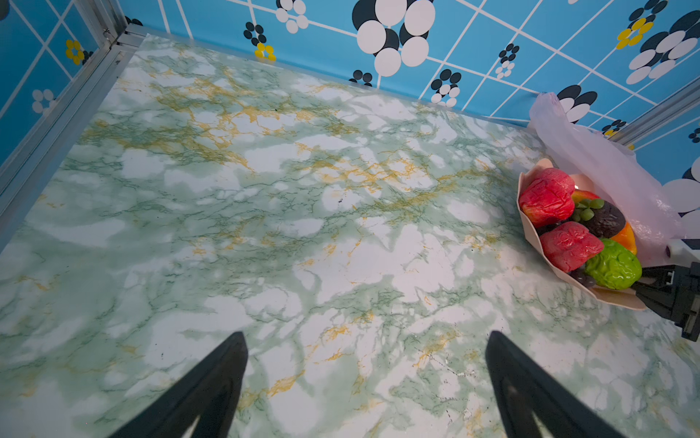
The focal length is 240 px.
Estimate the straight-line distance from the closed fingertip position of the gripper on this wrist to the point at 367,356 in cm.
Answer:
21.4

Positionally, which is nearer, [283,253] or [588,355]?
[283,253]

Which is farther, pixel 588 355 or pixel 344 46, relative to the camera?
pixel 344 46

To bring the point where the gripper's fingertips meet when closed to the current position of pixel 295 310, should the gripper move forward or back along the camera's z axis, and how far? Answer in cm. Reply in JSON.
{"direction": "forward", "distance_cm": 18.2}

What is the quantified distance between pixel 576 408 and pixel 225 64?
52.8 centimetres

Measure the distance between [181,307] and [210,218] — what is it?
9.4cm

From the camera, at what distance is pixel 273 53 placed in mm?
472

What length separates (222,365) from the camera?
8.0cm

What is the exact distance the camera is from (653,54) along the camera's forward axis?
51.9cm

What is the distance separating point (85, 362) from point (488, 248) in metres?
0.48

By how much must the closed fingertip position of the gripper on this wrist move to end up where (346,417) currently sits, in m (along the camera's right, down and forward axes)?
(-0.018, 0.150, 0.152)

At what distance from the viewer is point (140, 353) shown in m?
0.22

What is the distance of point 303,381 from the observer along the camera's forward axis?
249mm

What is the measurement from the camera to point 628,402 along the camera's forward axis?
34.9cm

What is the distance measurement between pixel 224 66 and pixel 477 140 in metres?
0.50

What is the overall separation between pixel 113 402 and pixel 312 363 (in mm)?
164

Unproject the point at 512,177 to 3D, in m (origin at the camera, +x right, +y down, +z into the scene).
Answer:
(0.306, -0.049, 0.510)

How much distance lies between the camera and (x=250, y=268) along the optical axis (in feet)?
0.92

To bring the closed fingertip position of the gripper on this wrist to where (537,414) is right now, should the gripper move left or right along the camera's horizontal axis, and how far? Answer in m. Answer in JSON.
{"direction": "right", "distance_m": 0.048}

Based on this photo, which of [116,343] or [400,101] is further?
[400,101]

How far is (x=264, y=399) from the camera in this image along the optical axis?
0.23 m

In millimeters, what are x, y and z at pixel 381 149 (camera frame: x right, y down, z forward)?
(29, -90, 433)

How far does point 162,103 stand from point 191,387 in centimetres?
40.6

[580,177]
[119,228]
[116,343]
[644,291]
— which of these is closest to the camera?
[116,343]

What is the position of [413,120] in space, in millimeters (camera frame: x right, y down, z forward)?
(98, -156, 497)

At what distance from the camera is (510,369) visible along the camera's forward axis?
3.14 inches

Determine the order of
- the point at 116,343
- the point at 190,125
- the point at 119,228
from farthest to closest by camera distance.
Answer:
the point at 190,125
the point at 119,228
the point at 116,343
